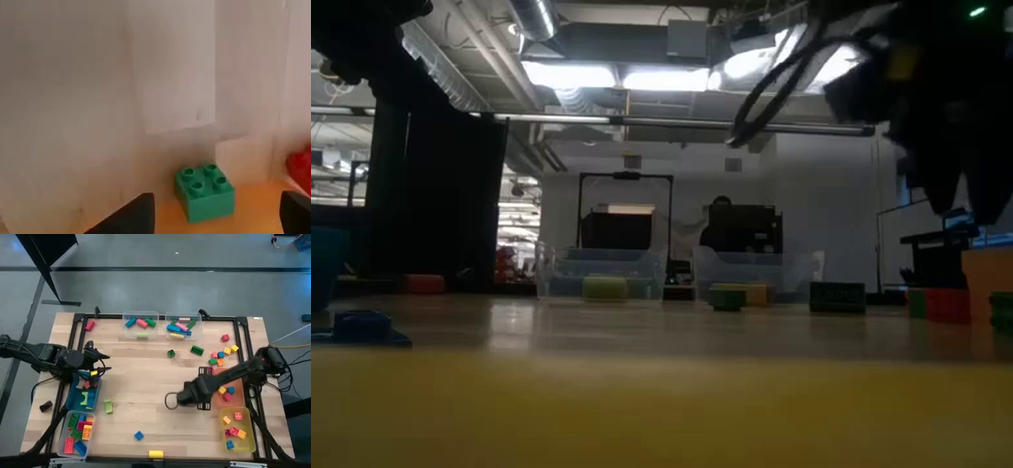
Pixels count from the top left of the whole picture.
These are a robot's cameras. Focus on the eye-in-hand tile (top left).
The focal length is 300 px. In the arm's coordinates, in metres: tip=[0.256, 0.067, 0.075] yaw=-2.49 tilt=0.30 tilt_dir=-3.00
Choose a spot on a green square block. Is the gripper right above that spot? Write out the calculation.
Green square block: pixel (203, 189)
Where the gripper would land: (169, 125)
Error right in the picture ≈ 0.016 m
Error up in the picture ≈ -0.036 m
Picture right, in the arm's axes = (cos(yaw), sin(yaw)) = (cos(-2.49), sin(-2.49)) = (-0.795, -0.606)
Picture up, in the arm's axes = (-sin(yaw), cos(yaw)) = (0.606, -0.795)
Move = error right * picture right + error up * picture up = 0.016 * (-0.795, -0.606) + (-0.036) * (0.606, -0.795) = (-0.035, 0.019) m
Goal = tip + move = (0.256, 0.067) + (-0.035, 0.019) = (0.221, 0.086) m
Distance to move = sqrt((-0.035)^2 + 0.019^2) = 0.040 m
Lined up (within 0.02 m)? 0.040 >= 0.02, so no
